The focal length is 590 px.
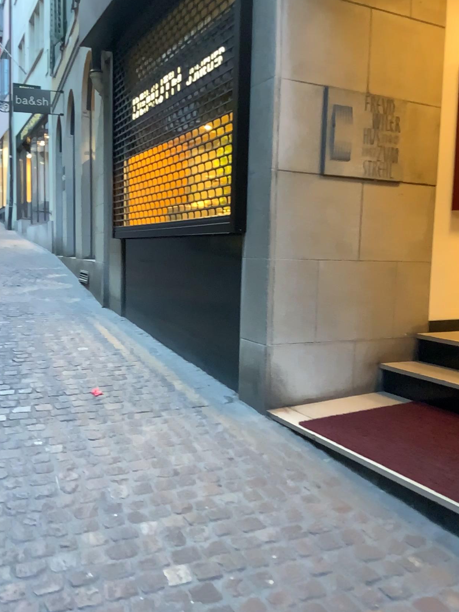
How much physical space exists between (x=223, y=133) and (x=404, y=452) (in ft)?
7.25

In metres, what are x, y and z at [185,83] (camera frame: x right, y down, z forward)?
(-0.32, -1.62, 4.26)

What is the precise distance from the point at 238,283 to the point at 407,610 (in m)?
2.20

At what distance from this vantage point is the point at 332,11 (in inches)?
134

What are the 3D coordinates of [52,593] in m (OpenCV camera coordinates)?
(-0.54, 0.88, 1.82)

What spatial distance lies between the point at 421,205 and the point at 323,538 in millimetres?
2456

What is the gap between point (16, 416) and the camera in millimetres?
3251

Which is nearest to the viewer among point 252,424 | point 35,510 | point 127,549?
point 127,549

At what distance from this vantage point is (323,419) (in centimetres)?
322

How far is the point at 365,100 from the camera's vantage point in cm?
358

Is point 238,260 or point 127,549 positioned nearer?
point 127,549

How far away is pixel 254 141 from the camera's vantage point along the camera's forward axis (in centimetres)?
347

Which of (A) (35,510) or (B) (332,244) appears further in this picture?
(B) (332,244)

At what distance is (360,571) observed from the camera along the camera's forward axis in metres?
1.98

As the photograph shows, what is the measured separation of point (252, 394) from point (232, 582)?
1708 millimetres

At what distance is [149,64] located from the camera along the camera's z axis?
4.92 metres

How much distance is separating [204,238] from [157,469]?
1881 millimetres

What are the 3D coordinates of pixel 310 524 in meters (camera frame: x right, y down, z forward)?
(0.31, 0.84, 2.26)

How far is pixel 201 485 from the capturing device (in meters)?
2.54

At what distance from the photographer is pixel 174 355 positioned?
4.67 metres

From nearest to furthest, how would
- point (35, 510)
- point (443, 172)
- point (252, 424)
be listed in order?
point (35, 510), point (252, 424), point (443, 172)

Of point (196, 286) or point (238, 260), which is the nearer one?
point (238, 260)

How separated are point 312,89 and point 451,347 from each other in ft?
5.92
